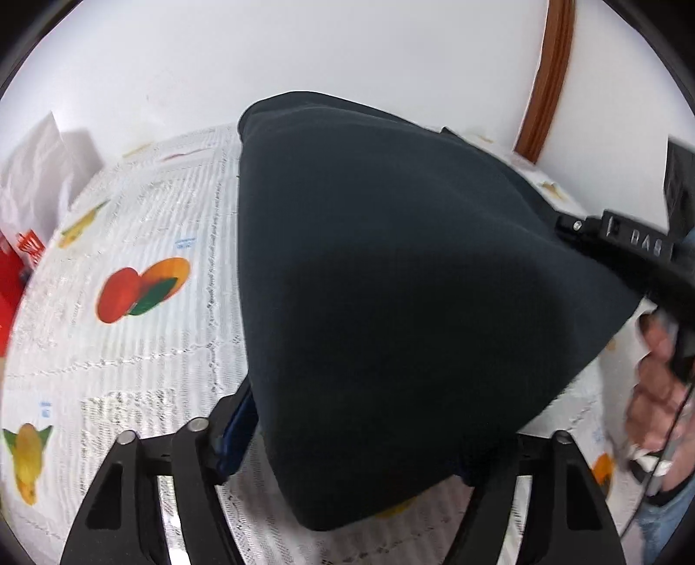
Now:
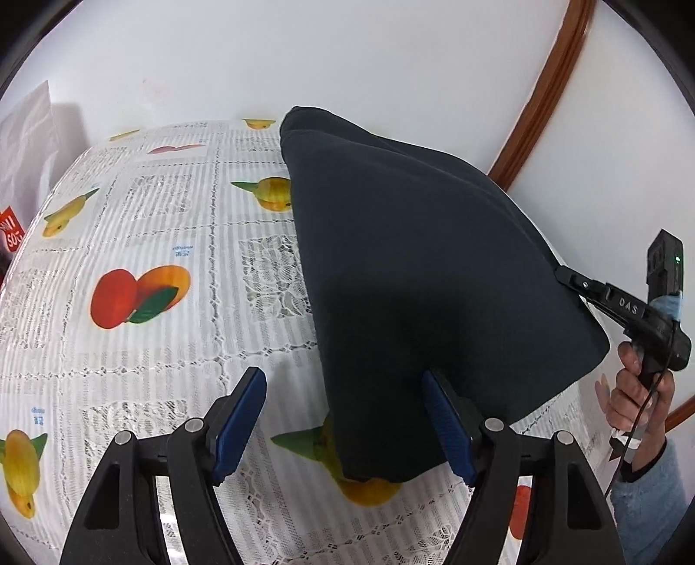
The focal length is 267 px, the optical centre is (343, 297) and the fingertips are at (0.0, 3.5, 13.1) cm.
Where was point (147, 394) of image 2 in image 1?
[139, 384]
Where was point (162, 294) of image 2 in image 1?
[162, 286]
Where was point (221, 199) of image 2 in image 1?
[226, 191]
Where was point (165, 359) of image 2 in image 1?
[159, 348]
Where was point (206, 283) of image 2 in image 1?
[205, 271]
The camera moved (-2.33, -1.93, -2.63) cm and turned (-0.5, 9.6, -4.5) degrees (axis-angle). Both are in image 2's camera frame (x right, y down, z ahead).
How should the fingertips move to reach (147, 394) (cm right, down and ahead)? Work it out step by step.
In image 1: (139, 384)
Lens distortion: too large to triangulate
Depth by eye ~ 12.4 cm
Right of the camera ~ -12.2 cm
Down from the camera ~ 6.1 cm
From the fingertips = (right, down, depth) - fingertips = (-12.2, 6.1, 12.4) - (0.0, 3.5, 13.1) = (-12.2, 2.6, -0.7) cm
Is that point where the fingertips would close? no
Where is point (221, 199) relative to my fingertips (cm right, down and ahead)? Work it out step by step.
In image 1: (226, 191)
Lens distortion: significant, but it mostly cancels in the depth
Corrected for the turn = (226, 191) rotated by (0.5, -9.6, 4.5) degrees = (177, 167)
Disparity in x = 177 - 221 = -44 px
Pixels from centre = 177 - 343 = -166 px
Depth = (focal length * move right - pixels from centre * move ahead) / disparity = (267 * (-2.33) - (-166) * (-2.63)) / (-44) = (-622.11 - 436.58) / (-44) = -1058.69 / (-44) = 24.1 cm
Right of the camera ~ -12.6 cm
Down from the camera ~ -10.1 cm
From the fingertips = (right, down, depth) - fingertips = (-12.6, -10.1, 24.1) - (0.0, 3.5, 13.1) = (-12.6, -13.6, 11.0) cm
Is that point where the fingertips would close? no
